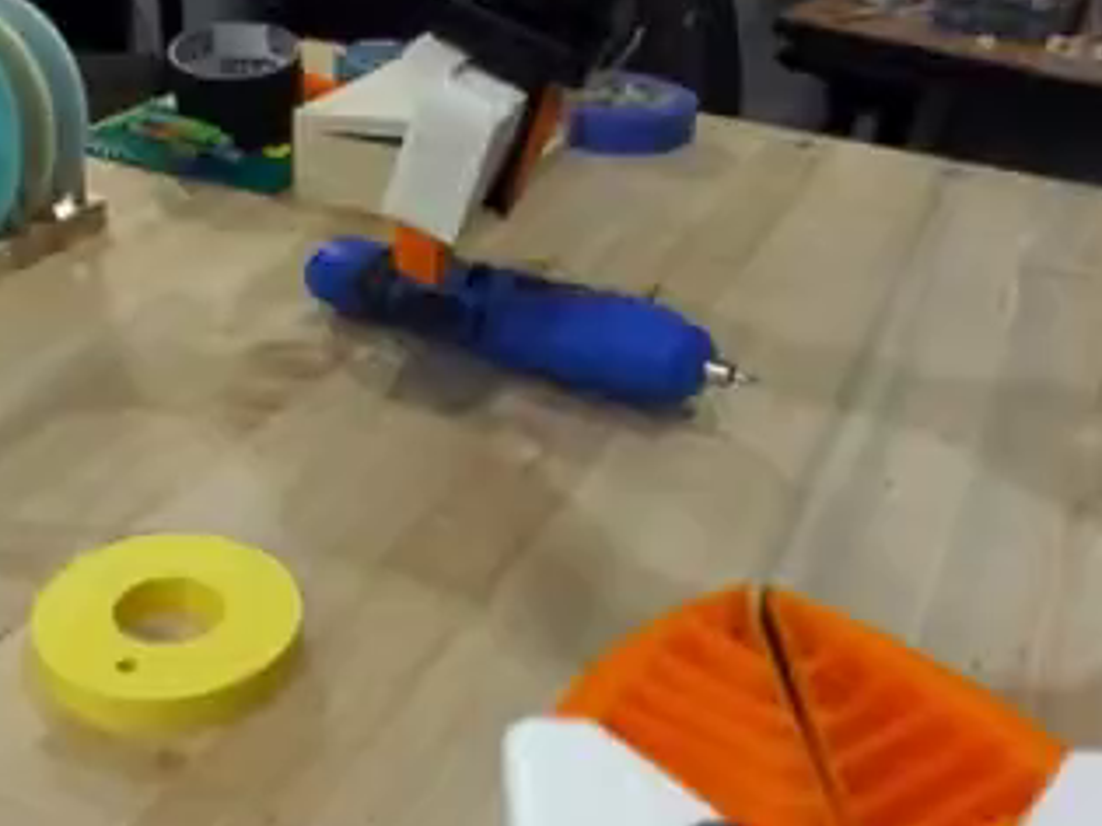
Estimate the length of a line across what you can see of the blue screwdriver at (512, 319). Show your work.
Real size ≈ 22.4 cm
Edge pixels: (305, 268), (750, 379)
Apparent size = √((750 - 305)² + (379 - 268)²) = 459 px
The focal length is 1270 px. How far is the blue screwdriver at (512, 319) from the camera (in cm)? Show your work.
Depth = focal length × real size / apparent size = 1270 × 22.4 / 459 = 62.0 cm
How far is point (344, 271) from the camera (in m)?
0.625
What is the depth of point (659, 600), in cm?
46.8
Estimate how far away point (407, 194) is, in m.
0.521
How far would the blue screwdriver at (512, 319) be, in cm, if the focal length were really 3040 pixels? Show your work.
Depth = focal length × real size / apparent size = 3040 × 22.4 / 459 = 148.4 cm
